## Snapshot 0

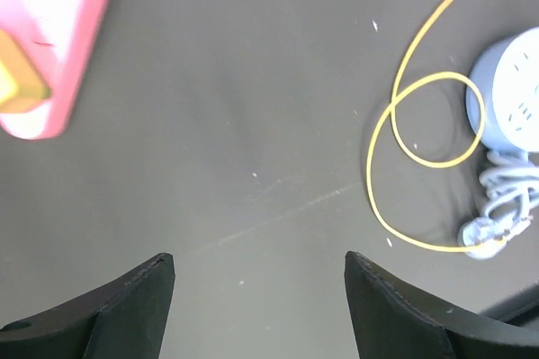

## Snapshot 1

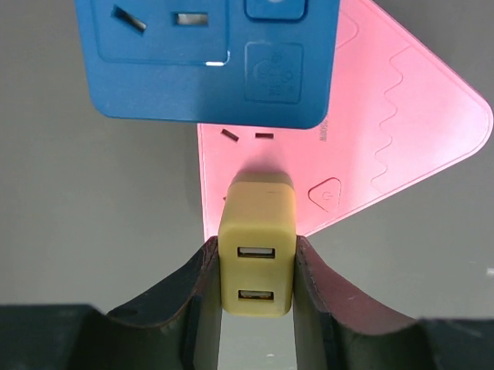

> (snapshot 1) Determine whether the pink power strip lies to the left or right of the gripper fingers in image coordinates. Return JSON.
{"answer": "right"}
